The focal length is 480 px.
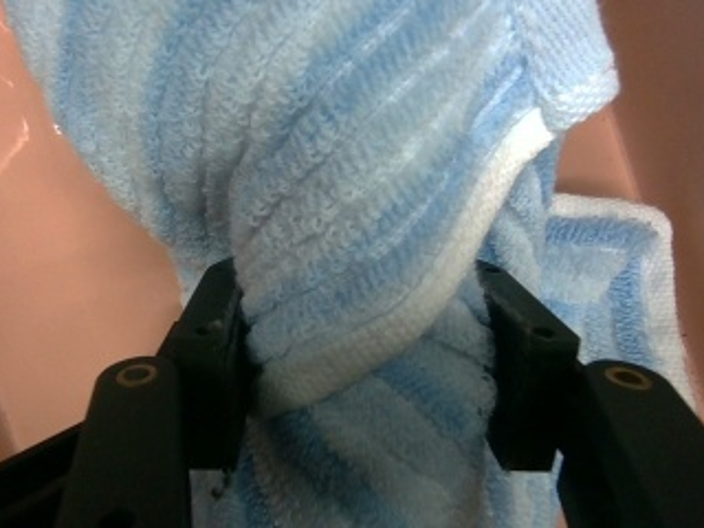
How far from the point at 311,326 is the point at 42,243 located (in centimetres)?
8.8

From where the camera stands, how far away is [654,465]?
0.178ft

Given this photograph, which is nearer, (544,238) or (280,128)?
(280,128)

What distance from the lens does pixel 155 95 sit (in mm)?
76

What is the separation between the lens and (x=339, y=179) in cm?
7.3

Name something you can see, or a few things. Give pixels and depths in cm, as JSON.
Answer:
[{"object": "towel", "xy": [361, 221], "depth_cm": 7.3}]

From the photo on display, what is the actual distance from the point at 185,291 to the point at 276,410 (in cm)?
5.4

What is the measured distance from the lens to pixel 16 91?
0.116 metres

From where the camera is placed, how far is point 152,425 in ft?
0.180

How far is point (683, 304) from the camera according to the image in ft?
0.381

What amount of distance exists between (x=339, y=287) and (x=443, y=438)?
30 millimetres

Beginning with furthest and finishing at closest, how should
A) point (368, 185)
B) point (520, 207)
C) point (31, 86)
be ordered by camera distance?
1. point (31, 86)
2. point (520, 207)
3. point (368, 185)

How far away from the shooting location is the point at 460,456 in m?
0.078

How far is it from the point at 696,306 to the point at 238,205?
4.09 inches

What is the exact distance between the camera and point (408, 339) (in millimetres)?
76

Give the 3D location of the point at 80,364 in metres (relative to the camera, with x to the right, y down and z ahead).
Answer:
(-0.073, 0.027, 0.122)

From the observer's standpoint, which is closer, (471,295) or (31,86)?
(471,295)

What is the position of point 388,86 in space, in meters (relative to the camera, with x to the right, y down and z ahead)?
(0.005, -0.026, 0.072)
